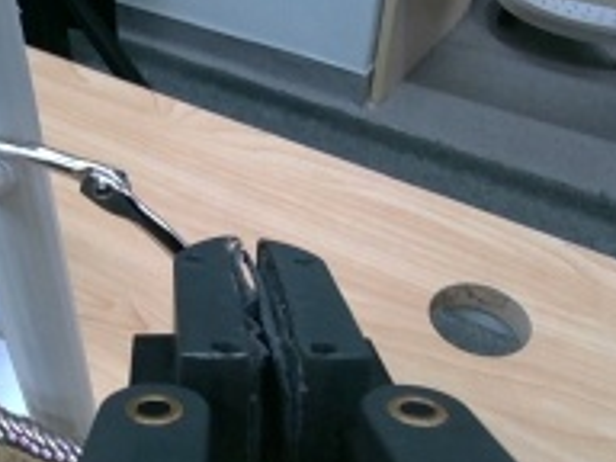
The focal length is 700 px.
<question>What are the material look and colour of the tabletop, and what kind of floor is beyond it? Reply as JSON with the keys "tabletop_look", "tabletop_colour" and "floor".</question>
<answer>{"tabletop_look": "wood grain", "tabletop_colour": "light tan", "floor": "grey carpet"}</answer>
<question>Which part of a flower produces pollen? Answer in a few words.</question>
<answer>The anther, part of the stamen</answer>
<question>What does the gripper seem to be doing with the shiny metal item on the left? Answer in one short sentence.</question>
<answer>The gripper seems to be holding or pulling the end of the shiny item beside a pale upright post.</answer>
<question>Estimate how far the spot located at [479, 319] lies from pixel [450, 251] in the physical scene. Report lengths in mm. Roughly is fine.</question>
<answer>Roughly 46 mm.</answer>
<question>If I'm looking through this camera, how far away is the spot located at [479, 319] in mm? Roughly is fine.</question>
<answer>Roughly 382 mm.</answer>
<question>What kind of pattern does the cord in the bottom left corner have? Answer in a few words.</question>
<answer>A braided or woven pattern</answer>
